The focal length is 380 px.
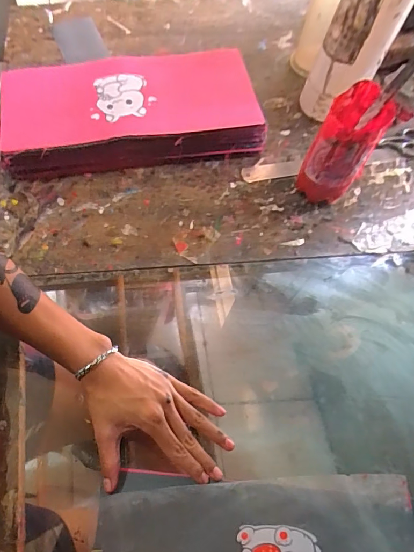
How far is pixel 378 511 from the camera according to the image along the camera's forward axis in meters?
0.365

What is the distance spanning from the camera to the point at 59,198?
53.3cm

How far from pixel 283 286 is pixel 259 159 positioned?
20.9 centimetres

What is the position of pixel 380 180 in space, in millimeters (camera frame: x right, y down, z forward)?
(222, -113, 639)

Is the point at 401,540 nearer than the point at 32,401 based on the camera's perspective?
Yes

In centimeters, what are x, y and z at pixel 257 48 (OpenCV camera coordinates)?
(6.2, -35.9, 78.2)

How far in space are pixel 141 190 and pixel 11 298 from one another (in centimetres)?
27.9

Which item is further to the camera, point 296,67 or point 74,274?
point 296,67

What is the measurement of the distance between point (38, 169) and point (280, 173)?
34.2 cm

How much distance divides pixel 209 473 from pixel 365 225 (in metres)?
0.391

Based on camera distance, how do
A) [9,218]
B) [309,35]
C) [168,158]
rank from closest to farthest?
[9,218]
[168,158]
[309,35]

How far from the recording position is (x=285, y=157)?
0.634m

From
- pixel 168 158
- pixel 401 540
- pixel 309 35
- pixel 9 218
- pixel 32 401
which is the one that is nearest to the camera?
pixel 401 540

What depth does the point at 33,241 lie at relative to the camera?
487mm

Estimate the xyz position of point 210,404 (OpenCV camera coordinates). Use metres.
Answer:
(0.001, 0.140, 0.395)

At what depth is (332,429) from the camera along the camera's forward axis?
1.419 ft

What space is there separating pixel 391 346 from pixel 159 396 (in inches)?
11.23

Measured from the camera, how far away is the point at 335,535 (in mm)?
345

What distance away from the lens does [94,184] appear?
0.560m

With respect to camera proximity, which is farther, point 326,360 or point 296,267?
point 296,267

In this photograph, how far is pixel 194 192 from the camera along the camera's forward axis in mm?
581

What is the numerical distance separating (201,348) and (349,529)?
0.866 meters

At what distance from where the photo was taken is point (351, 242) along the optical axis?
1.867 feet
